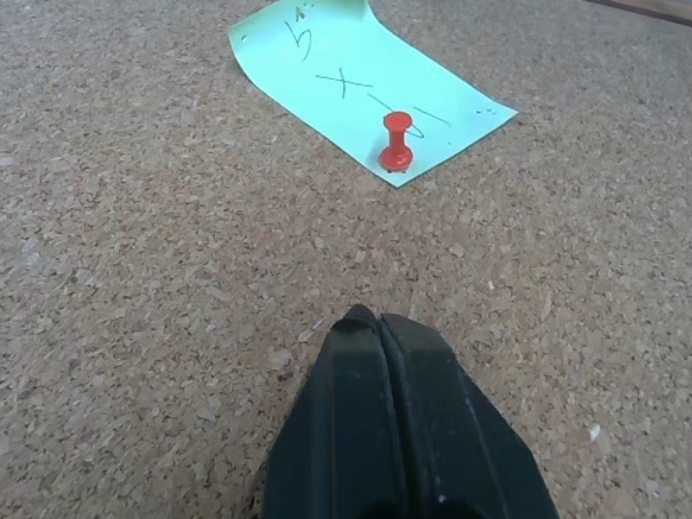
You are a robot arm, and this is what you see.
Input: Depth to the red pushpin at [398, 141], please. In inches, please.
Output: The red pushpin at [398, 141] sits 5.4 inches from the camera.
Input: How much distance separates the camera from the surface at [675, 230], in inches?
Output: From the viewpoint of this photo, the surface at [675, 230] is 5.4 inches away.
Input: What's farther from the viewpoint: the surface at [237, 138] or the surface at [158, 43]?
Output: Of the surface at [237, 138] and the surface at [158, 43], the more remote from the camera is the surface at [158, 43].
Input: Please estimate how far the surface at [158, 43] lies from the red pushpin at [398, 141]. In inches, please.
Output: Going straight from the surface at [158, 43] to the red pushpin at [398, 141] covers 3.5 inches.
Input: Let me know the depth of the surface at [555, 175]. In inches, please.
Output: The estimated depth of the surface at [555, 175] from the camera is 5.8 inches.
